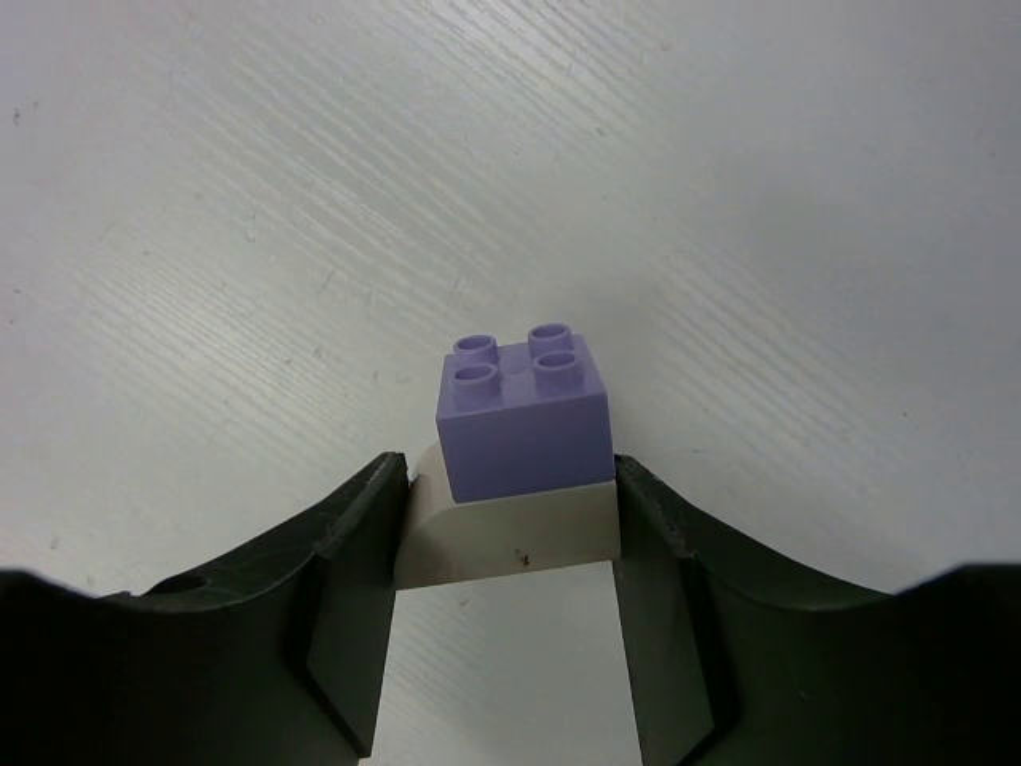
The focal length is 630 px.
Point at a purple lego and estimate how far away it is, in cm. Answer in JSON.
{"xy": [522, 410], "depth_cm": 11.3}
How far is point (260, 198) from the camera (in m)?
0.176
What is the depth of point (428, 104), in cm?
16.6
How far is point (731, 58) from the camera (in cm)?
15.6
